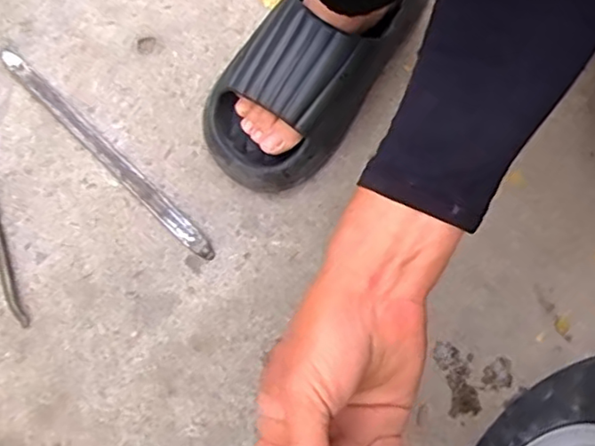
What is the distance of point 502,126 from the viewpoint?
1.038ft

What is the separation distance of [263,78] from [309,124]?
5.9cm

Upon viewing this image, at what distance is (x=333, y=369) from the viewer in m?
0.299

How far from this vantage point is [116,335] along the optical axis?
1.790 ft

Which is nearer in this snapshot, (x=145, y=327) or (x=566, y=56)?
(x=566, y=56)

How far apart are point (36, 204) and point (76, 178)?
0.043 meters

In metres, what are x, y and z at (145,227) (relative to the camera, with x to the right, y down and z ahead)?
(-0.140, 0.004, 0.571)

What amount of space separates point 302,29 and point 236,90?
0.079 m

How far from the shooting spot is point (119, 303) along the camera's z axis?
1.814 ft

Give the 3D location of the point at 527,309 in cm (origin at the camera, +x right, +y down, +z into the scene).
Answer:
(20.5, 7.7, 55.3)

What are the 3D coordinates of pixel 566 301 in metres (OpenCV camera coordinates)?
(0.240, 0.070, 0.552)

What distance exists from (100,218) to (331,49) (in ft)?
0.848

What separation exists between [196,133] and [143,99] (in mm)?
63

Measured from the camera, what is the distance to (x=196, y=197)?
0.578 metres

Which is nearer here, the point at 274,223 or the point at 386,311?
the point at 386,311

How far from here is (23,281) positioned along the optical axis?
55.3 centimetres

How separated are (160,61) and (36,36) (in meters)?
0.126

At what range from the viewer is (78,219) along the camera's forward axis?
1.880 ft

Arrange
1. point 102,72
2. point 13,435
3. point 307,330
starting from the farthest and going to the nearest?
1. point 102,72
2. point 13,435
3. point 307,330

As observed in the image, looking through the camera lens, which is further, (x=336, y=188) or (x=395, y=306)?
(x=336, y=188)

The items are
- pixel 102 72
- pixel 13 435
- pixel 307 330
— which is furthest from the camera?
pixel 102 72

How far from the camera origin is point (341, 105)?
55.0 centimetres

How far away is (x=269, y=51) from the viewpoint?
0.546 m
